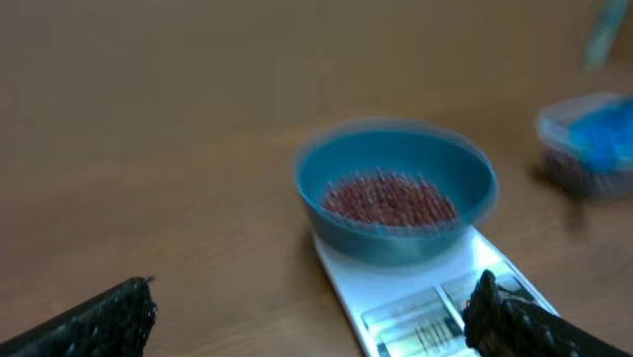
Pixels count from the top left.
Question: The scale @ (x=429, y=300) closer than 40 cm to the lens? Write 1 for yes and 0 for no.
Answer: 1

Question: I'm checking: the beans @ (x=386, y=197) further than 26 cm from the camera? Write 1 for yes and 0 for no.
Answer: 1

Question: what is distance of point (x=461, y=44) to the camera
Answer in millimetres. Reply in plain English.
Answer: The range from the camera to point (x=461, y=44) is 670 mm.

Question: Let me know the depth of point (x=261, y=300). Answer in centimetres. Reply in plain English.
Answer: Along the camera's viewing axis, point (x=261, y=300) is 30.6 cm out.

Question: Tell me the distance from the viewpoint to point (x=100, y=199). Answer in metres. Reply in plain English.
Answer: The z-distance from the camera to point (x=100, y=199) is 0.459 m.

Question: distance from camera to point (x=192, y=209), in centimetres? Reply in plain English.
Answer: The z-distance from the camera to point (x=192, y=209) is 42.7 cm.

